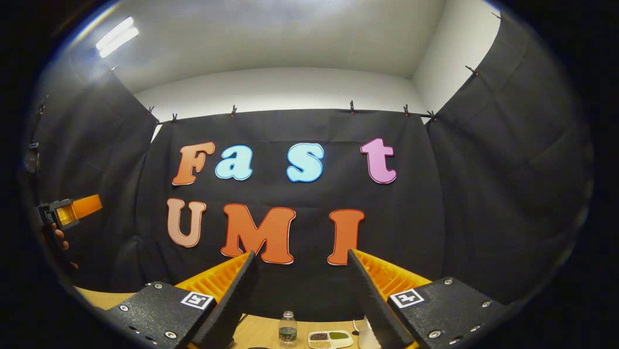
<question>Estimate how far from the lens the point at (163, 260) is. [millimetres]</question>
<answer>688 millimetres, roughly.</answer>
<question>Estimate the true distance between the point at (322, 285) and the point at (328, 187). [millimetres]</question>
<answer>It comes to 506 millimetres.</answer>
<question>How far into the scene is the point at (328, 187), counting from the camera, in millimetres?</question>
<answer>Maybe 892 millimetres.</answer>
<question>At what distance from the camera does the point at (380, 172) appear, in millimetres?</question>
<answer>926 millimetres from the camera.</answer>
